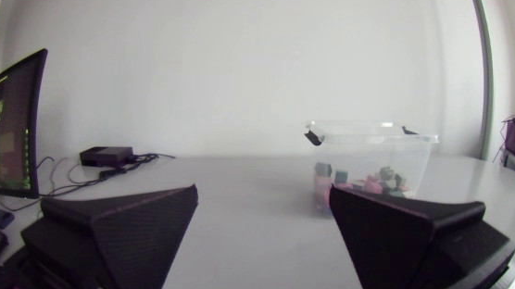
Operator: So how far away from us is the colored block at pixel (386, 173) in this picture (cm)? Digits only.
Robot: 36.2
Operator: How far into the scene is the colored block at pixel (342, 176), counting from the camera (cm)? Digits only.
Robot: 36.4
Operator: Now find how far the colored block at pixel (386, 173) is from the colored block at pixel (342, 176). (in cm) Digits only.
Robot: 10.0
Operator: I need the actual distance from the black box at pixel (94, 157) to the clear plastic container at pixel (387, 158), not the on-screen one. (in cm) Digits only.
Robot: 95.5
